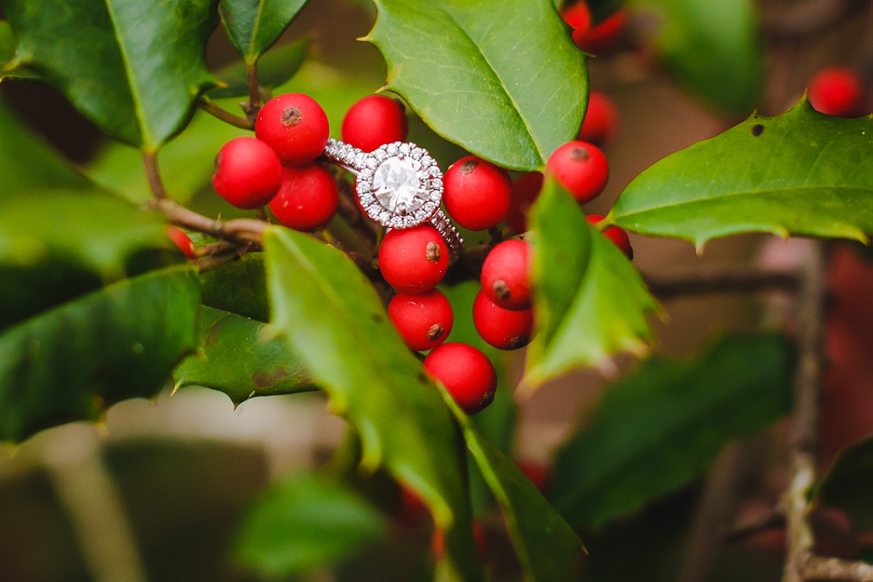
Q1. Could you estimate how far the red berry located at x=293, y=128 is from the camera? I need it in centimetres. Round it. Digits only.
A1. 10

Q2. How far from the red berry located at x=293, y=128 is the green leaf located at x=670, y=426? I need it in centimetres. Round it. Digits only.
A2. 10

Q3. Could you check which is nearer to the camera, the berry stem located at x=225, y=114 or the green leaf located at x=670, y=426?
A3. berry stem

